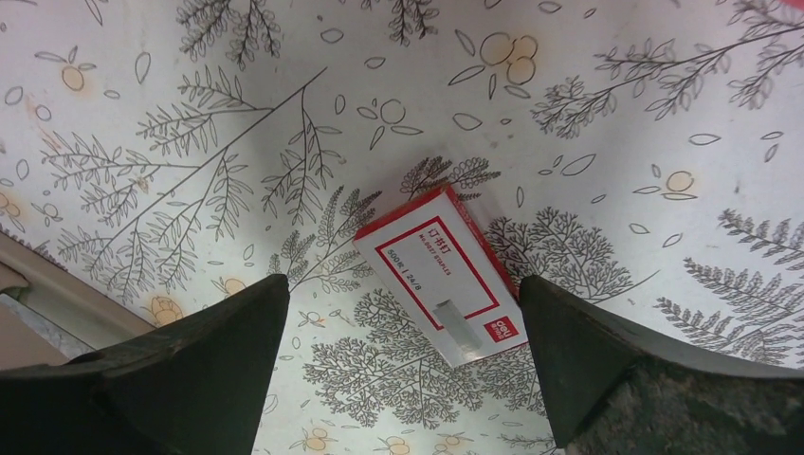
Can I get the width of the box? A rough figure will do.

Maybe 40 millimeters.

